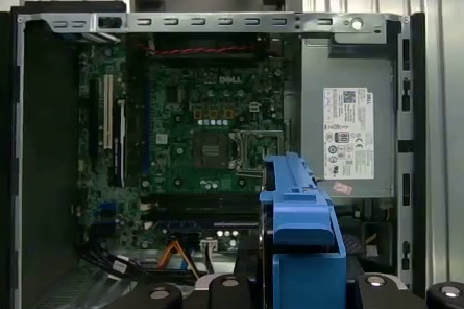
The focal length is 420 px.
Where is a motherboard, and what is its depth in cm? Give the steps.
Position in the image: (179, 129)
Endpoints: (79, 145), (285, 147)
Size in pixels = √((285 − 79)² + (147 − 145)²) = 206 px
Actual size ≈ 24.2 cm
Depth = focal length × actual size / size in pixels = 420 × 24.2 / 206 = 49.3 cm
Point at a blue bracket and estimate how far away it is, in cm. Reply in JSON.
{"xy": [309, 276], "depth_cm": 12.0}
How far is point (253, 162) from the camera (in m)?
0.49
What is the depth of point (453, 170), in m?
0.52
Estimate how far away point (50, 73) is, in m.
0.40
